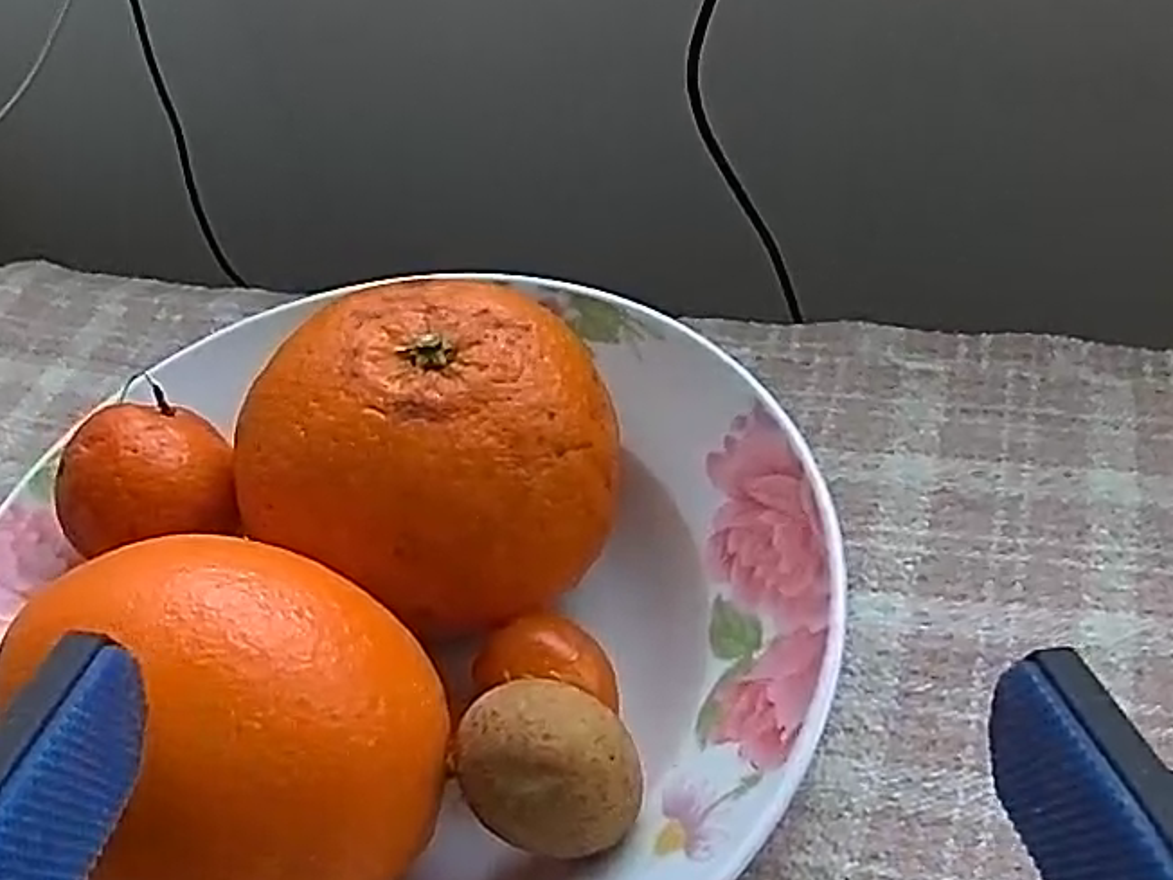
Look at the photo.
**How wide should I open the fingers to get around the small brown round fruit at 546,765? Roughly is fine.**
3 cm.

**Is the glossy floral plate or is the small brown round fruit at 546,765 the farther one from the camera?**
The glossy floral plate.

